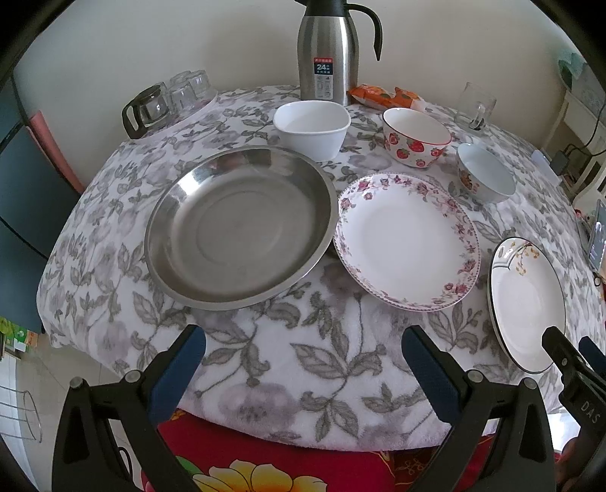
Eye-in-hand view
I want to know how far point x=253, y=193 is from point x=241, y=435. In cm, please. 28.8 cm
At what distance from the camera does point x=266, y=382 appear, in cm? 19.4 cm
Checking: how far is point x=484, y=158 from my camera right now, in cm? 27.2 cm
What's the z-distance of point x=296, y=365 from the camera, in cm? 20.1 cm
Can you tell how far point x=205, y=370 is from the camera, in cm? 20.0 cm
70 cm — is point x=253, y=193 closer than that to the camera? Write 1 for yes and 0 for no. 1
